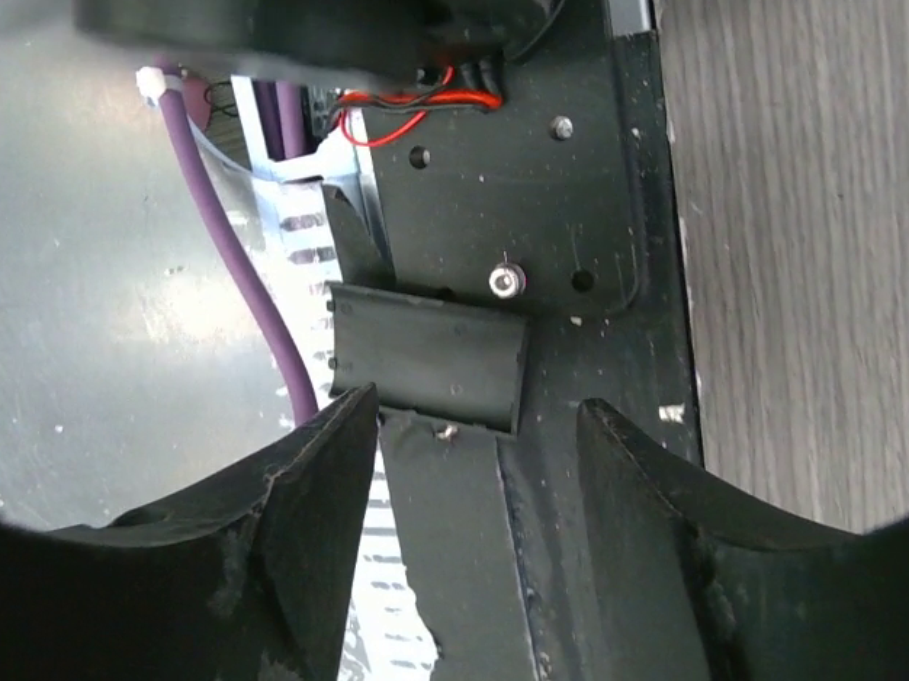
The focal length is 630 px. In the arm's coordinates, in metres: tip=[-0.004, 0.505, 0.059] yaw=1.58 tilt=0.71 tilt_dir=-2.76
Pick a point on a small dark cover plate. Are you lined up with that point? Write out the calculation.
Small dark cover plate: pixel (439, 350)
Going straight down, the gripper lands at: (507, 372)
Offset right in the image ≈ -0.022 m
Offset up in the image ≈ 0.004 m
Image right, in the arm's axes = (cos(yaw), sin(yaw)) = (cos(1.58), sin(1.58)) = (-0.009, 1.000)
Image up, in the arm's axes = (-sin(yaw), cos(yaw)) = (-1.000, -0.009)
Move = offset right × image right + offset up × image up = -0.022 × (-0.009, 1.000) + 0.004 × (-1.000, -0.009) = (-0.004, -0.022) m
Goal = tip + move = (-0.004, 0.505) + (-0.004, -0.022) = (-0.008, 0.483) m
Distance to move = √((-0.004)² + (-0.022)²) = 0.022 m
Lined up (within 0.02 m)? 0.022 ≥ 0.02, so no
